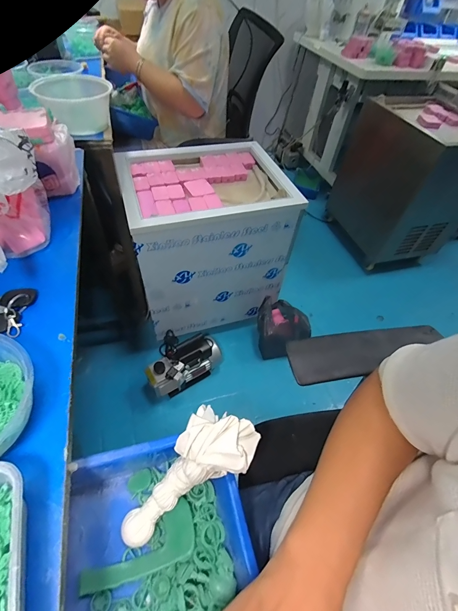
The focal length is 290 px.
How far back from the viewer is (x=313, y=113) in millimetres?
2044

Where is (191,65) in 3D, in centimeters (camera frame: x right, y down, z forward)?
(-11.4, -71.9, 87.9)

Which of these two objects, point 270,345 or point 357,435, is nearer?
point 357,435

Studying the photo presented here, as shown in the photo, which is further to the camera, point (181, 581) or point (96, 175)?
point (96, 175)

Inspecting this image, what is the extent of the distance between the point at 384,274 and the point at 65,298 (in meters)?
1.563

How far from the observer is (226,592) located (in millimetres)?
324

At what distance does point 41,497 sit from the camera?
0.255 meters

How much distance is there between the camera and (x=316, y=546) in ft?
0.719

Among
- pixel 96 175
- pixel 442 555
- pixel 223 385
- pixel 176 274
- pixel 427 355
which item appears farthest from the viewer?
pixel 223 385

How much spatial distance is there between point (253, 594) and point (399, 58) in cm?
207.6

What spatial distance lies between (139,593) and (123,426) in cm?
66.8

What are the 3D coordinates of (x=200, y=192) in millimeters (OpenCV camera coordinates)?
(-85, -338, 879)

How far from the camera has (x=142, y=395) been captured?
1046 millimetres

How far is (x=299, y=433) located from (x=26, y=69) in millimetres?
1111

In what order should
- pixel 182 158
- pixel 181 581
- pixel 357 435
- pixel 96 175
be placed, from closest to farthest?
1. pixel 357 435
2. pixel 181 581
3. pixel 96 175
4. pixel 182 158

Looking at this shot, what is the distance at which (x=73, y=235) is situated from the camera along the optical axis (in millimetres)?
461

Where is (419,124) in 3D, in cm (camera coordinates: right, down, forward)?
(78.3, -74.2, 120.7)

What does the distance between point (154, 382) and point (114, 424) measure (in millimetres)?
175

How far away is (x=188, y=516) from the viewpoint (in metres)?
0.371

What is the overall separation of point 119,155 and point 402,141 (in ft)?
3.814

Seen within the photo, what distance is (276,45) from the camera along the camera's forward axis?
3.187 ft

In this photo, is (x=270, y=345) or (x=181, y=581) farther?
(x=270, y=345)

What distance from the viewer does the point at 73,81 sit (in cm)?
67.8
